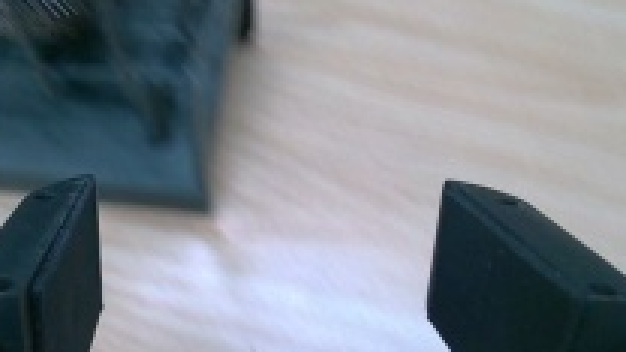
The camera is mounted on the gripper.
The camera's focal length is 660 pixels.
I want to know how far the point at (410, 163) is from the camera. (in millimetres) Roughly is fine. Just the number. 238
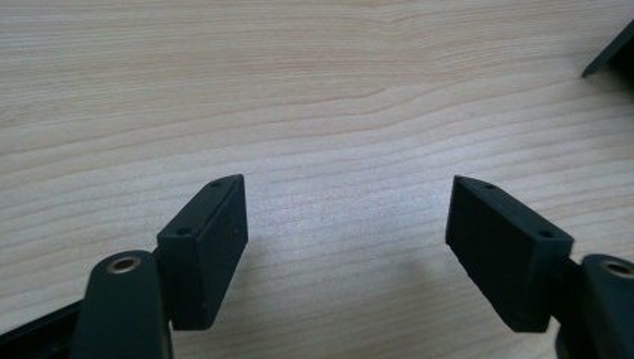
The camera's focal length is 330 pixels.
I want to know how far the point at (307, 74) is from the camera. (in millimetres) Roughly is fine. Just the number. 157
